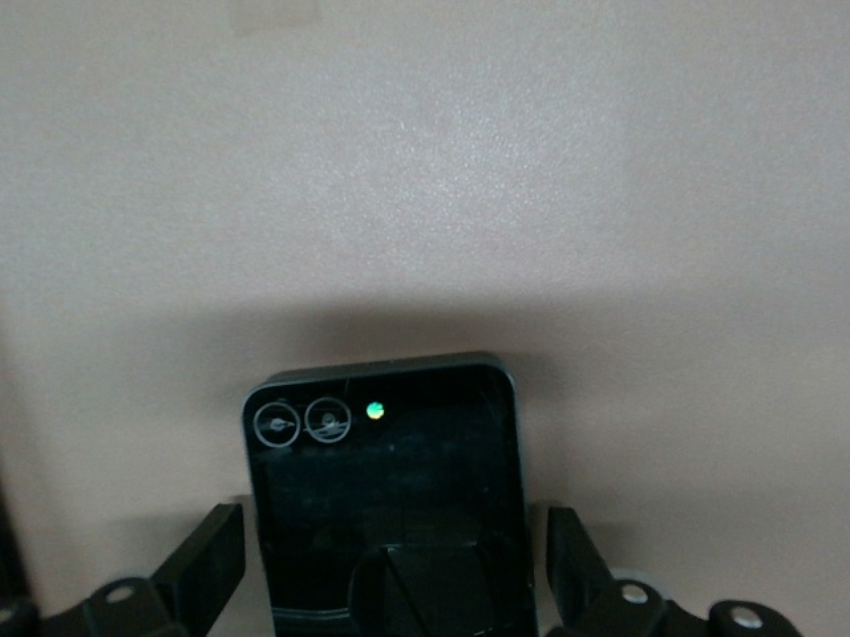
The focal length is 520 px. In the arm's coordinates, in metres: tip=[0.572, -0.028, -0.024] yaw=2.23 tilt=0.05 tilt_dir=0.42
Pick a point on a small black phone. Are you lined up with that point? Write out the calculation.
Small black phone: pixel (385, 463)
Spot straight below the gripper: (396, 518)
Offset right in the picture: about 0.000 m
Offset up in the picture: about 0.029 m
Picture right, in the arm's axes = (cos(yaw), sin(yaw)) = (cos(2.23), sin(2.23)) = (-0.612, 0.790)
Picture up, in the arm's axes = (-sin(yaw), cos(yaw)) = (-0.790, -0.612)
Move = offset right * picture right + offset up * picture up = 0.000 * (-0.612, 0.790) + 0.029 * (-0.790, -0.612) = (-0.023, -0.018) m
Target = tip + move = (0.572, -0.028) + (-0.023, -0.018) = (0.549, -0.046) m
Distance to move = sqrt((-0.023)^2 + (-0.018)^2) = 0.029 m
Lined up (within 0.02 m)? 0.029 >= 0.02, so no
